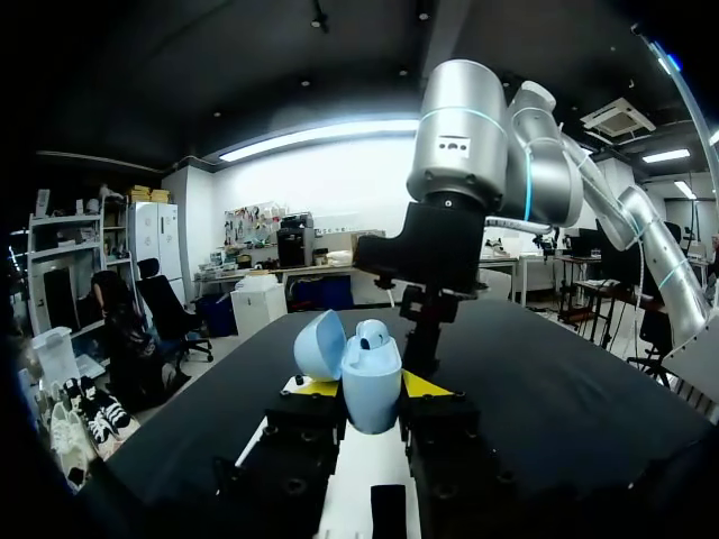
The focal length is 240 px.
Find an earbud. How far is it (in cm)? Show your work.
Location: (373, 334)
Endpoints: (358, 338), (387, 328)
Size in the image = sqrt((387 - 358)**2 + (338 - 328)**2) = 31 px
True size ~ 1.4 cm
Distance from the camera = focal length * true size / size in the image = 240 * 1.4 / 31 = 10.8 cm
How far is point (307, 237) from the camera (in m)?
2.67
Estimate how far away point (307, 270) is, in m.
2.52
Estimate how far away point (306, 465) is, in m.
0.05
